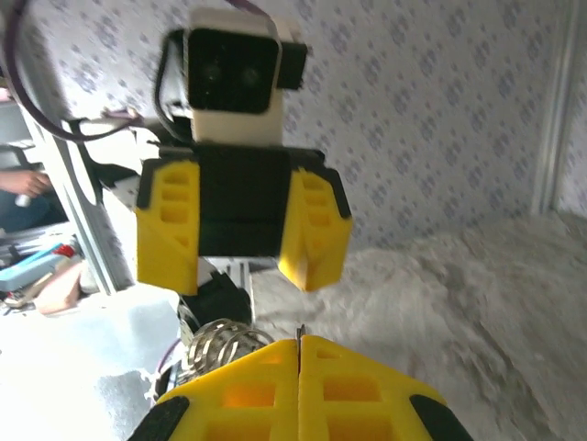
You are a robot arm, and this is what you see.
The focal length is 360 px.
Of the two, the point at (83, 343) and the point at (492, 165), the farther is the point at (492, 165).
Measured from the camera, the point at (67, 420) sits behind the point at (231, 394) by 40.8 centimeters.
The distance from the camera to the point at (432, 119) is 75.3 centimeters.
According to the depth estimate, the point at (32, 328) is 68.6 centimeters from the camera.
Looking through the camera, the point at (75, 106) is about 63.9 centimeters away.
